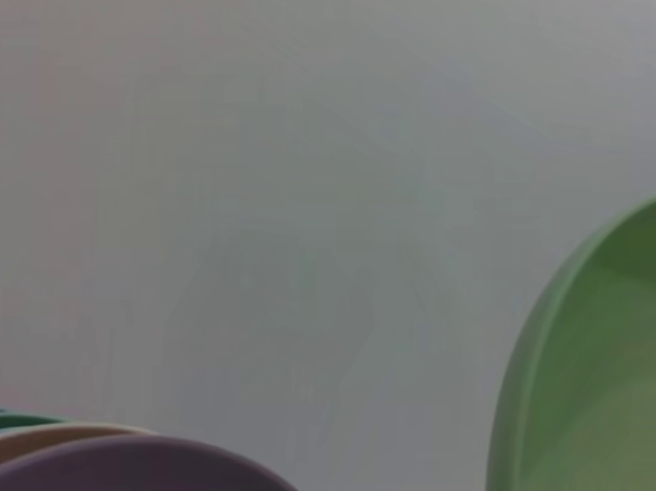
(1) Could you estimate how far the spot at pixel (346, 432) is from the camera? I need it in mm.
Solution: About 436 mm
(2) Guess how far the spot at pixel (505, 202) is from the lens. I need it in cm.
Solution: About 48.3 cm
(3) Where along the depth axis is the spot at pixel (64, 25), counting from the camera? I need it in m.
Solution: About 0.413 m
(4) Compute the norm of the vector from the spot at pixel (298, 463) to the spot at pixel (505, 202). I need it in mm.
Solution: About 208 mm
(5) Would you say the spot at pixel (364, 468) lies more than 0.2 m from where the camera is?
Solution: Yes
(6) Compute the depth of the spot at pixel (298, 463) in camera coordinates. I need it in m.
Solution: About 0.425 m
